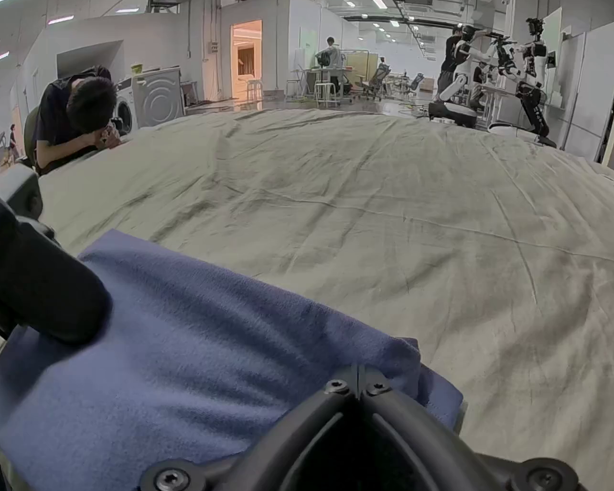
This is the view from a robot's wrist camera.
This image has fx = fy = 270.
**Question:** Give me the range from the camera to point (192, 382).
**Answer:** 0.120 metres

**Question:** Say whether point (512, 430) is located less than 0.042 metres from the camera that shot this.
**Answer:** no

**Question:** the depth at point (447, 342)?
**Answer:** 0.140 metres

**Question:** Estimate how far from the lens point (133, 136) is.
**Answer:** 0.902 metres

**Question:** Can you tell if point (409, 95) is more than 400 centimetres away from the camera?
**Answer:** yes

